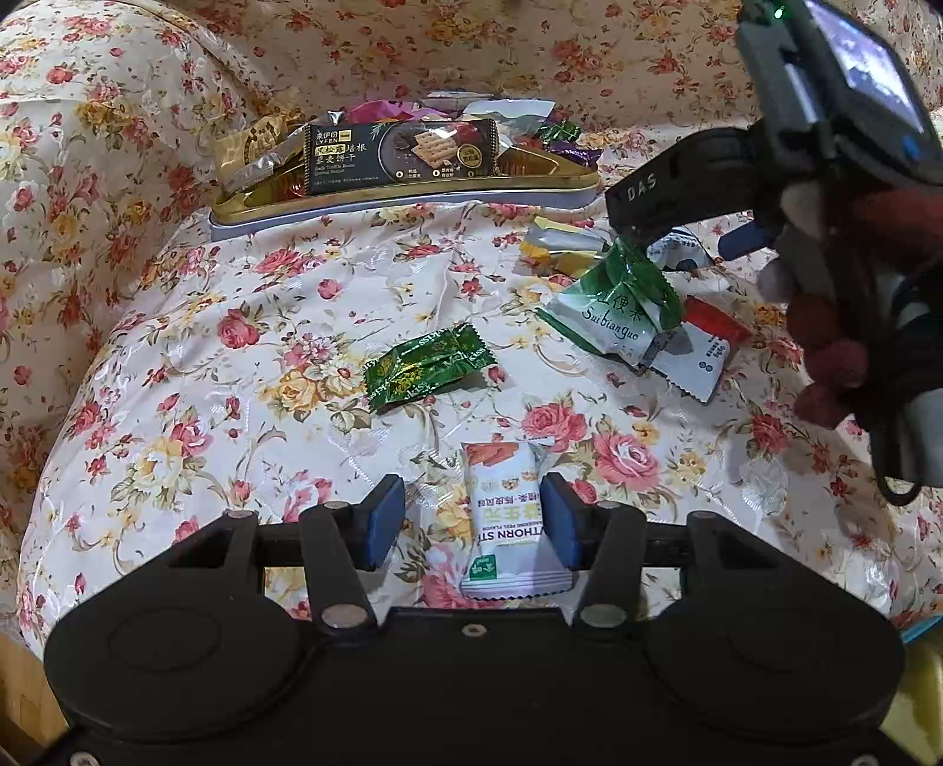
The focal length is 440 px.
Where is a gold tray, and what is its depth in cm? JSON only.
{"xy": [407, 198], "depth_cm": 27.1}
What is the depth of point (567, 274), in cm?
25.3
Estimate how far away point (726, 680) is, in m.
0.041
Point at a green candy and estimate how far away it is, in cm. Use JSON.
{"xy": [431, 369], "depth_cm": 18.5}
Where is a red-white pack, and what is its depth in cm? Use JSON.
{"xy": [702, 348], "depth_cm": 20.0}
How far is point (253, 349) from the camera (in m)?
0.210
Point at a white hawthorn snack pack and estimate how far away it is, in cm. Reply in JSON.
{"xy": [510, 531], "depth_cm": 14.6}
